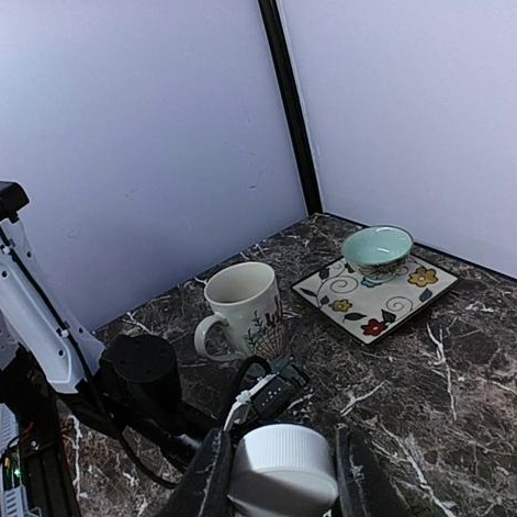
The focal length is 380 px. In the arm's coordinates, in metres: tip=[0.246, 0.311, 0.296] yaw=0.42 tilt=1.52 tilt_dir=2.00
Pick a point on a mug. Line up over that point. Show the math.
Mug: pixel (256, 319)
Where the gripper would land: (283, 445)
Offset right in the image ≈ -0.069 m
Offset up in the image ≈ 0.296 m
Image right, in the arm's axes = (cos(yaw), sin(yaw)) = (cos(0.42), sin(0.42)) = (0.913, 0.408)
Image up, in the arm's axes = (-sin(yaw), cos(yaw)) = (-0.408, 0.913)
Move = offset right * image right + offset up * image up = -0.069 * (0.913, 0.408) + 0.296 * (-0.408, 0.913) = (-0.184, 0.242) m
New position = tip + move = (0.246, 0.311) + (-0.184, 0.242) = (0.062, 0.553) m
Length of the move = sqrt((-0.184)^2 + 0.242^2) = 0.304 m
Lined up to begin with (within 0.02 m)? 0.304 >= 0.02, so no
